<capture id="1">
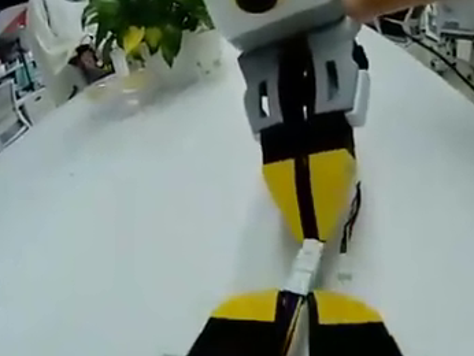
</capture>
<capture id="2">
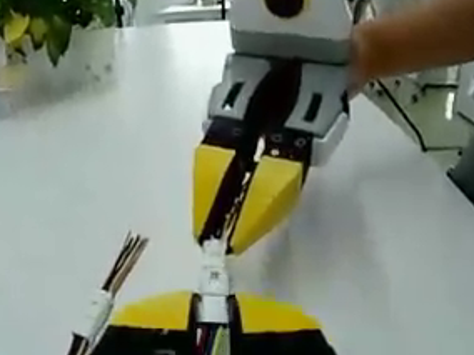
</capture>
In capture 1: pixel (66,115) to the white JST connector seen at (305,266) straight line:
0.898 m
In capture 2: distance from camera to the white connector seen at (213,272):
0.135 m
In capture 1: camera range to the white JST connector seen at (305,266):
0.132 m
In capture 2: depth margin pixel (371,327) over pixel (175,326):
0.084 m
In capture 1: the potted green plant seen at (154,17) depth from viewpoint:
0.505 m
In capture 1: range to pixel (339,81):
0.146 m
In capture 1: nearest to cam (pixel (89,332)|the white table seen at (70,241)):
Pixel (89,332)
